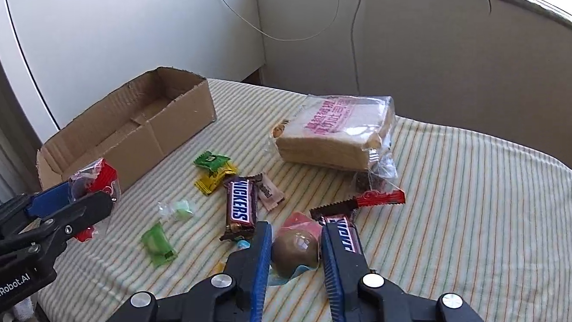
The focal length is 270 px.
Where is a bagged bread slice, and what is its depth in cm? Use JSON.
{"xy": [333, 131], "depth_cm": 23.7}
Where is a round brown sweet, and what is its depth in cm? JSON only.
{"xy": [294, 248], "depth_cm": 11.3}
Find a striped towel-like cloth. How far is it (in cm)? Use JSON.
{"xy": [497, 224], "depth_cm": 19.6}
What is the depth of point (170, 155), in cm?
31.5
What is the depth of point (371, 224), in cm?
22.2
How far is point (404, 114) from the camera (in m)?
0.664
